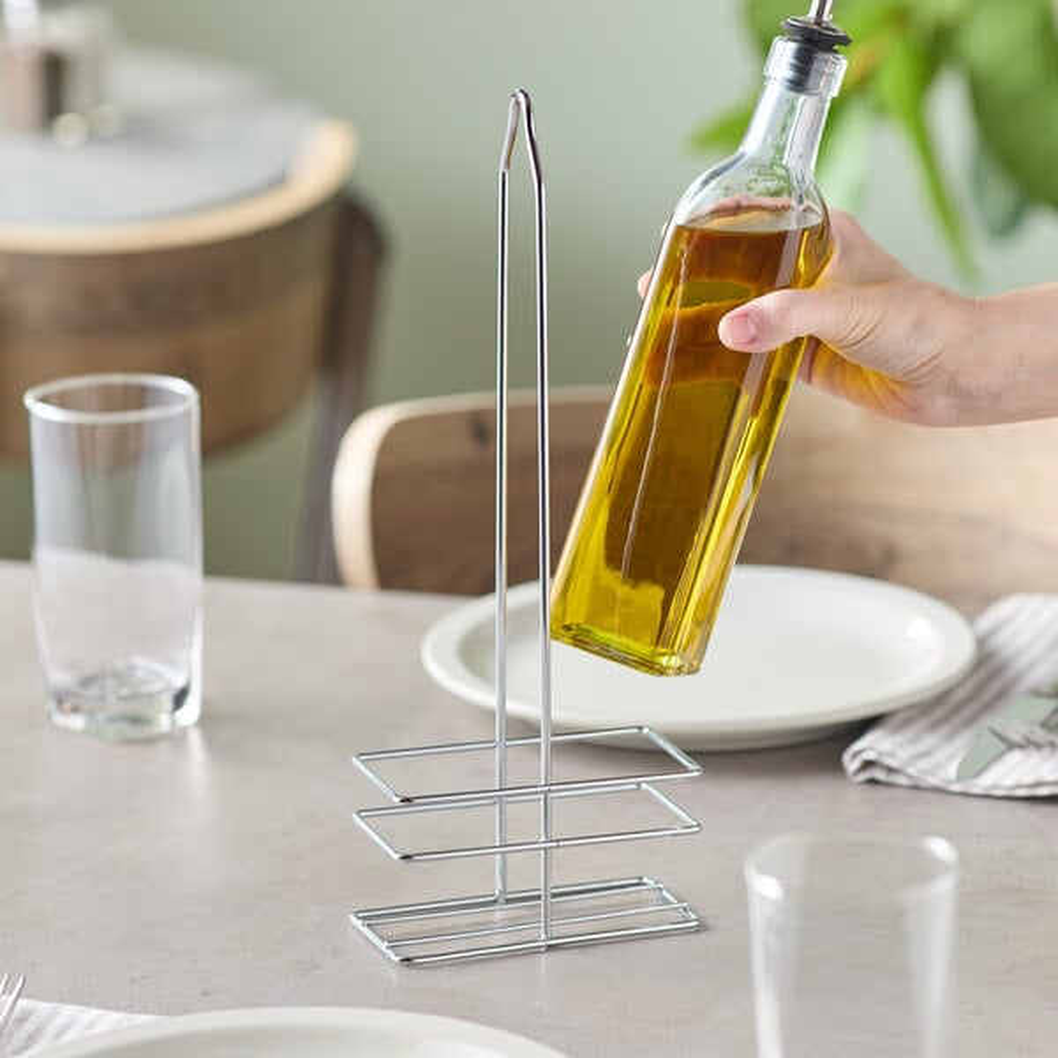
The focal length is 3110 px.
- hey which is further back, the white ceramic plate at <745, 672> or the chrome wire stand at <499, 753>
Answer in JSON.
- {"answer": "white ceramic plate"}
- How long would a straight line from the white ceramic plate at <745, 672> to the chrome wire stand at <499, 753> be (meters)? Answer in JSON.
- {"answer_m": 0.28}
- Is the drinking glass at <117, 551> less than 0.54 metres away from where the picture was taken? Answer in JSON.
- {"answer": false}
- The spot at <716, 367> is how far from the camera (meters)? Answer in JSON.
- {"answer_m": 1.13}
